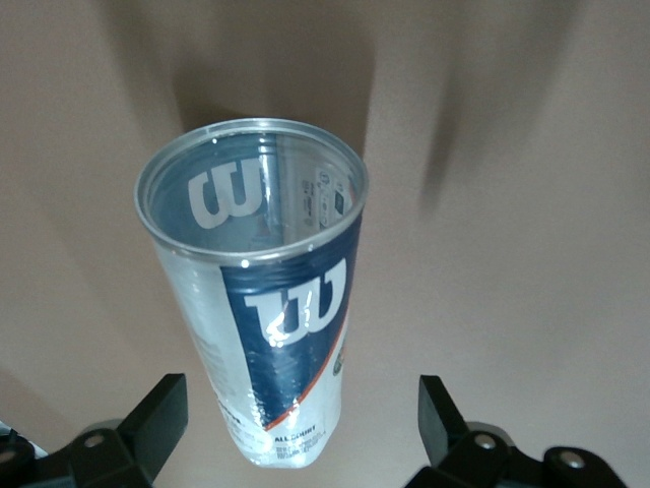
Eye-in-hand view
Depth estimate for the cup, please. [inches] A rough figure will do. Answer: 7 in
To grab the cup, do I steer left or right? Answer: Left
